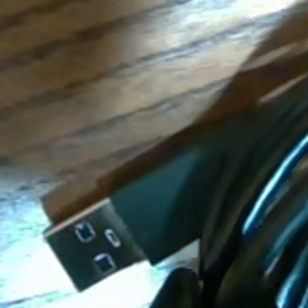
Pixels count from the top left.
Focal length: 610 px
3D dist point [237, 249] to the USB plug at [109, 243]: 1.0 inches
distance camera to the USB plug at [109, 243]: 4.2 inches
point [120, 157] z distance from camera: 4.0 inches
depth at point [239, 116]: 3.9 inches
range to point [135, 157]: 4.0 inches
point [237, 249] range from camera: 3.7 inches
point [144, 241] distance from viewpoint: 4.3 inches
